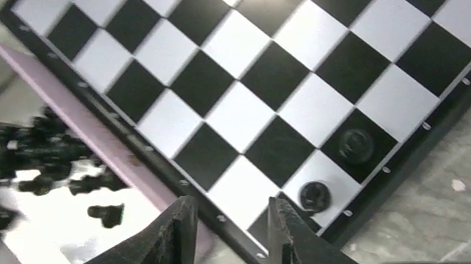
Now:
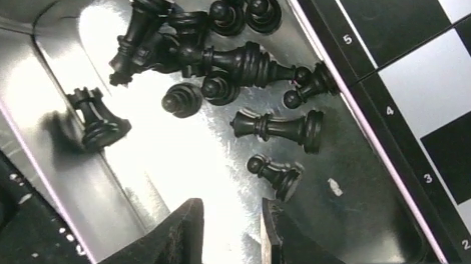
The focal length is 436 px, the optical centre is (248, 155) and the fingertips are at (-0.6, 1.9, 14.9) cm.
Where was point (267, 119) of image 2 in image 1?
[88, 178]
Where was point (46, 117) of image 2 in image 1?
out of view
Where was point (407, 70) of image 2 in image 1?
[151, 121]
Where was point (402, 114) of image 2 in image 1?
[157, 148]
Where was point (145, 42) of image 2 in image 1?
[0, 153]
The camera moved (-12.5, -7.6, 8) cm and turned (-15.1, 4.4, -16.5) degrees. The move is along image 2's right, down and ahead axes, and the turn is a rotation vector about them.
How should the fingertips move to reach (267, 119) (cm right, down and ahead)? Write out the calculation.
Same point in image 1: (88, 178)
Lens distortion: small
Corrected for the turn = (88, 178) rotated by (15.1, -4.4, 16.5) degrees = (60, 7)
Shift in x = 60 - 267 = -207 px
Pixels from centre = 60 - 248 = -188 px
Depth = (focal length * move right - pixels from centre * move ahead) / shift = (436 * (-12.5) - (-188) * 8) / (-207) = (-5450 - (-1504)) / (-207) = -3946 / (-207) = 19.1 cm
Right of the camera = (x - centre x) * depth / focal length = (267 - 248) * 19.1 / 436 = 0.8 cm
Down from the camera = (y - centre y) * depth / focal length = (119 - 155) * 19.1 / 436 = -1.6 cm
From the fingertips = (right, down, depth) - fingertips = (0.8, -1.6, 19.1) - (-0.6, 1.9, 14.9) = (1.4, -3.5, 4.2) cm
Would closing now pinch that exact spot? no
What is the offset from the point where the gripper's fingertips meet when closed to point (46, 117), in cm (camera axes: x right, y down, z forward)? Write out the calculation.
Same point in image 1: out of view, so can't triangulate
Depth ~ 18.9 cm
Right of the camera = (x - centre x) * depth / focal length = (46 - 248) * 18.9 / 436 = -8.8 cm
Down from the camera = (y - centre y) * depth / focal length = (117 - 155) * 18.9 / 436 = -1.6 cm
From the fingertips = (right, down, depth) - fingertips = (-8.8, -1.6, 18.9) - (-0.6, 1.9, 14.9) = (-8.2, -3.5, 4.0) cm
Would closing now pinch that exact spot? no
